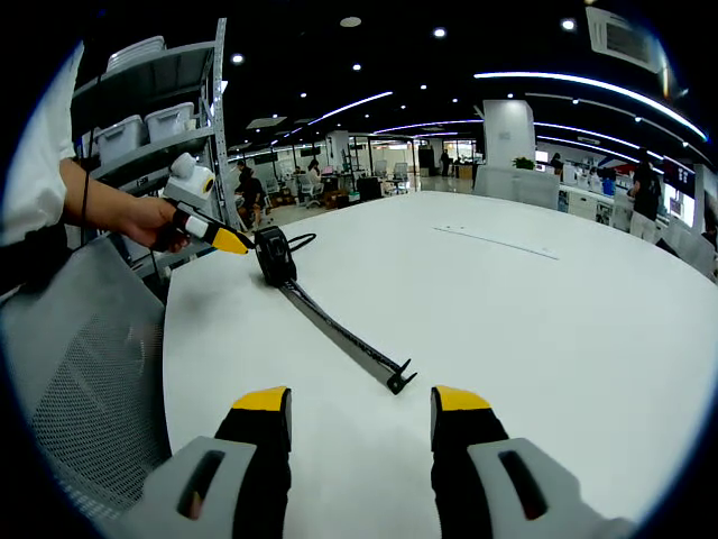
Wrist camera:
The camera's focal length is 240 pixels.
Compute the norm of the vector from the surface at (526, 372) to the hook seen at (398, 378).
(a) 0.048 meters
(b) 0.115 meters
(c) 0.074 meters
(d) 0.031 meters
b
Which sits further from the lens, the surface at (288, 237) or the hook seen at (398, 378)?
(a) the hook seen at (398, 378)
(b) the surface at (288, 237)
b
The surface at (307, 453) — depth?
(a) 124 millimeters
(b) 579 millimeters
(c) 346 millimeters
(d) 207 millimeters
a
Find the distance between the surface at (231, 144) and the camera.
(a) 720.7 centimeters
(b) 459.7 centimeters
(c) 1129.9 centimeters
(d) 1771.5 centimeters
b
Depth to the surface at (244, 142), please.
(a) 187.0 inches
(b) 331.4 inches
a
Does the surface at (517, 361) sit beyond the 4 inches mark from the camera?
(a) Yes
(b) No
a
